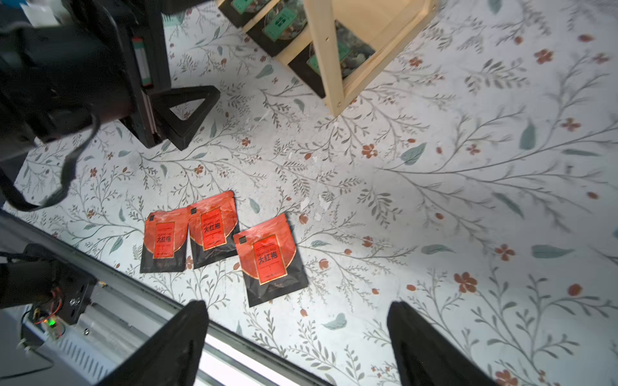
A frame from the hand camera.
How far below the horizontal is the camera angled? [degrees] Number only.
71
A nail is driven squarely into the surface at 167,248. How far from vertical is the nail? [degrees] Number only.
3
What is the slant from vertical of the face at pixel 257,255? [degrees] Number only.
87
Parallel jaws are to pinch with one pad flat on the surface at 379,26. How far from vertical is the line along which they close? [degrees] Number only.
3
